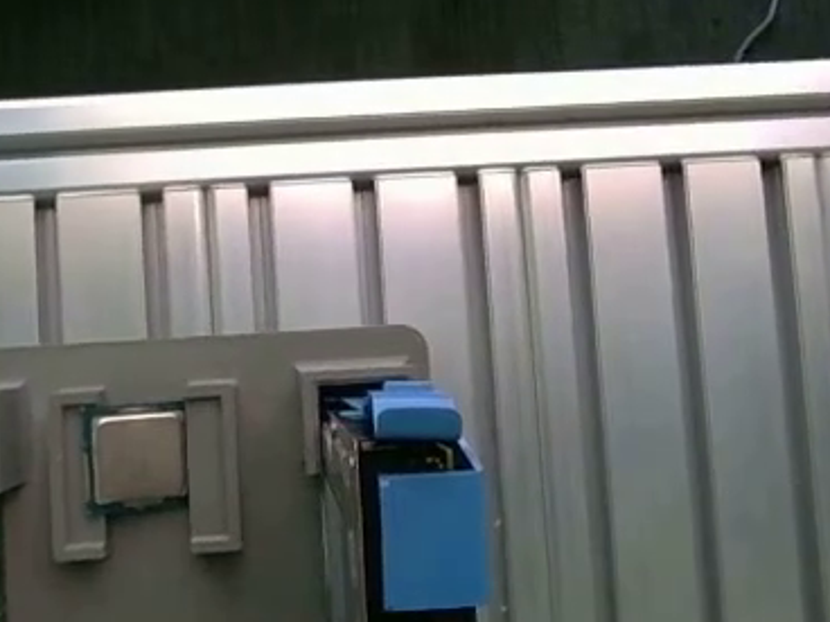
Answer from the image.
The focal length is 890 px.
With pixel columns counted from the left edge, is the centre column minus the processor chip at (136, 456)'s column negative or positive? positive
After a quarter turn to the left, which edge would the processor chip at (136, 456) be closer to, the bottom or top? bottom
